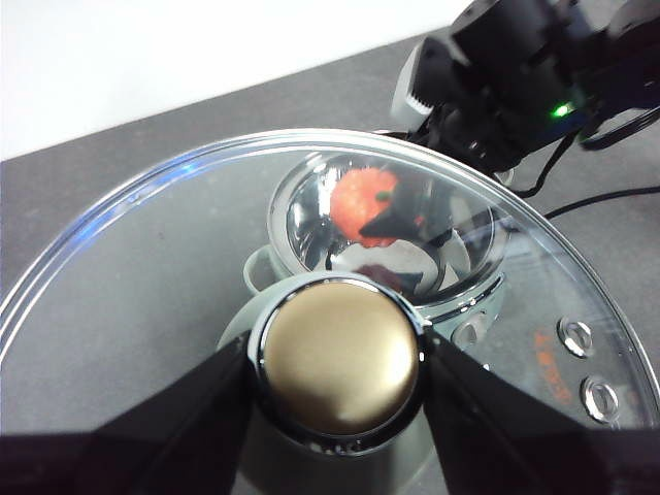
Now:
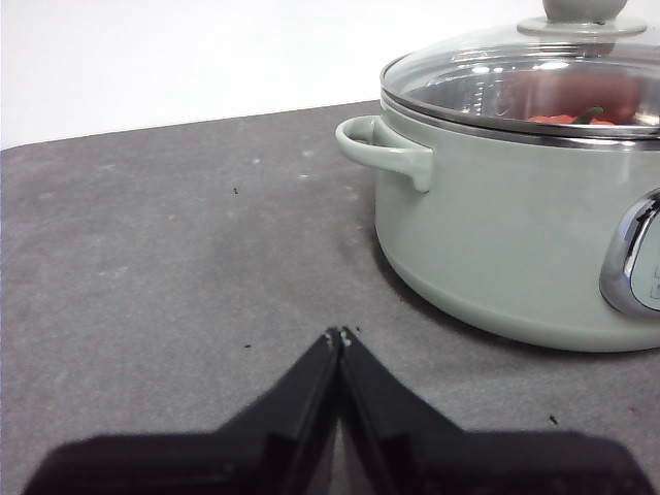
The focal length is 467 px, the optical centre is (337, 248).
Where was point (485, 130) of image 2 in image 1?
hidden
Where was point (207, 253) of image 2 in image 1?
[161, 313]
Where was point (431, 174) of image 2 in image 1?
hidden
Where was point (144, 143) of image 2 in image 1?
[55, 175]
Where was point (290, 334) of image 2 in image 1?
hidden
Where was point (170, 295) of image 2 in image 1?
[147, 360]
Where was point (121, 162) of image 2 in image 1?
[43, 206]
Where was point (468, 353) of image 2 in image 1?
hidden
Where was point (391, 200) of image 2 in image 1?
hidden
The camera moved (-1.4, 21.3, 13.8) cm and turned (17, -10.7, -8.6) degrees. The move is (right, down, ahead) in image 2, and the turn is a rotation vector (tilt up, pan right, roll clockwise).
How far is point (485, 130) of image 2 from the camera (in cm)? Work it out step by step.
In image 1: hidden, so can't triangulate
Estimated depth ≈ 22.2 cm
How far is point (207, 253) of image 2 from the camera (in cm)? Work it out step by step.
In image 1: (161, 313)
Lens distortion: small
Corrected for the turn = (161, 313) rotated by (-17, 10.7, 8.6) degrees = (227, 434)
Disparity in y = 434 − 253 = 181 px
Pixels from centre = 434 − 248 = 186 px
Depth = (focal length × move down − pixels from centre × move ahead) ÷ disparity = (467 × 21.3 − 186 × 13.8) ÷ 181 = (9947.1 − 2566.8) ÷ 181 = 7380.3 ÷ 181 = 40.8 cm
